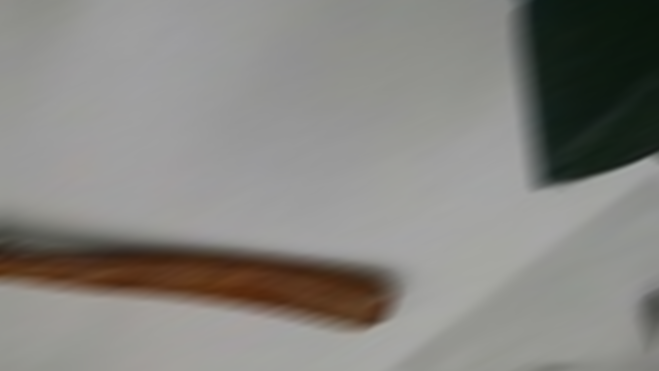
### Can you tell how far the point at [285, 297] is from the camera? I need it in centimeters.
I'd estimate 20.9 cm.

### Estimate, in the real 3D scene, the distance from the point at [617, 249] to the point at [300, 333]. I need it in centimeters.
roughly 8.7 cm

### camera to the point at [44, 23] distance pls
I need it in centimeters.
The point at [44, 23] sits about 16.3 cm away.

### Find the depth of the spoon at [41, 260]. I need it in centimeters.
Close to 19.7 cm.

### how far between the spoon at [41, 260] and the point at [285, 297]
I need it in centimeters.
Best guess: 6.6 cm.

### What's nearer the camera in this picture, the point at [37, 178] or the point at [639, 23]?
The nearer one is the point at [639, 23].

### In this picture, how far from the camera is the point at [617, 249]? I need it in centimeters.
20.7 cm from the camera.

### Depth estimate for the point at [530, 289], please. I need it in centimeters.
I'd say 21.6 cm.

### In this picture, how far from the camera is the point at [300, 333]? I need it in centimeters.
Looks like 22.9 cm.

